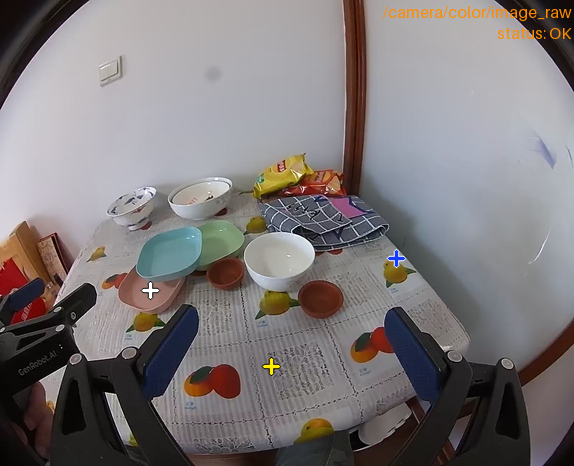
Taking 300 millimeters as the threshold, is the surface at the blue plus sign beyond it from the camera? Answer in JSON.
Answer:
{"answer": true}
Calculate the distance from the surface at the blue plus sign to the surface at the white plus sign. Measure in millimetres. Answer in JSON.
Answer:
{"answer_mm": 522}
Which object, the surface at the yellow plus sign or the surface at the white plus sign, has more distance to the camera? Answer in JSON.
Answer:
{"answer": "surface at the white plus sign"}
